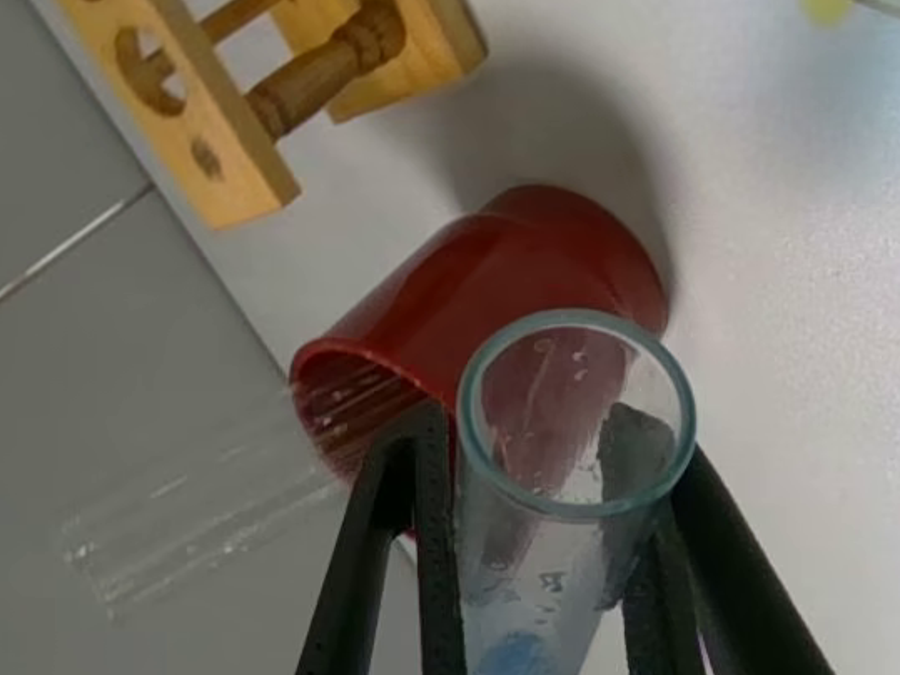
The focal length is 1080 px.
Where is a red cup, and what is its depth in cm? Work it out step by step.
Pixel: (540, 253)
Opposite edges: (293, 396), (635, 237)
Apparent size = sqrt((635 - 293)^2 + (396 - 237)^2) = 377 px
Physical size: about 11.0 cm
Distance from the camera = focal length * physical size / apparent size = 1080 * 11.0 / 377 = 31.5 cm
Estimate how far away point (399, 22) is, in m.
0.30
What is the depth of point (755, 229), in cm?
29.0
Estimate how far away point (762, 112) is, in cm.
26.4
